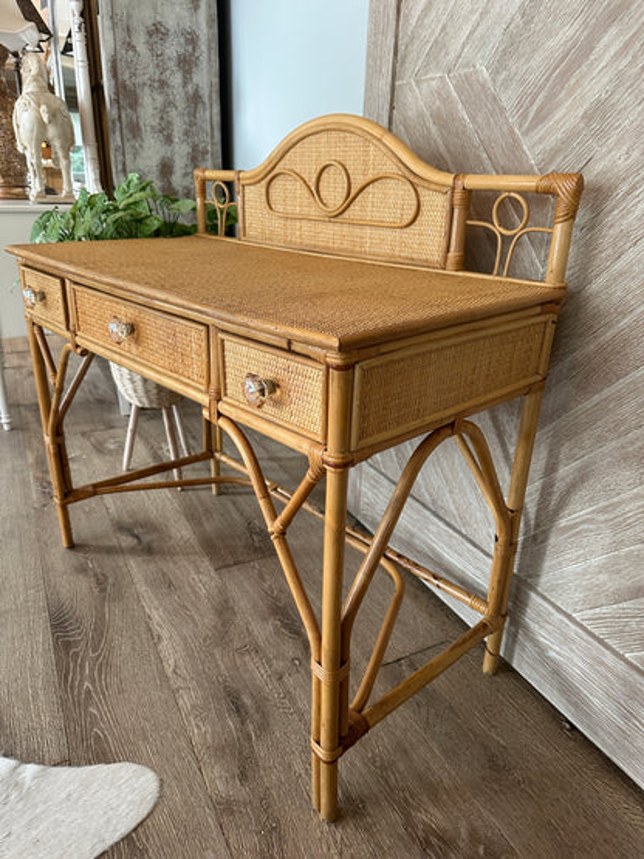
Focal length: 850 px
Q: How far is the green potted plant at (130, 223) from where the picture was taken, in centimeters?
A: 263.9 cm
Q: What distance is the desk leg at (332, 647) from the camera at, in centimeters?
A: 142.4 cm
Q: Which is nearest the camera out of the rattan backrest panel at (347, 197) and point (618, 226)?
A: point (618, 226)
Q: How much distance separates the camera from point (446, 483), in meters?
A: 2.041 m
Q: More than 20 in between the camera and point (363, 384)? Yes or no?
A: yes
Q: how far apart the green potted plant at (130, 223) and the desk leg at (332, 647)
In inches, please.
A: 66.7 in
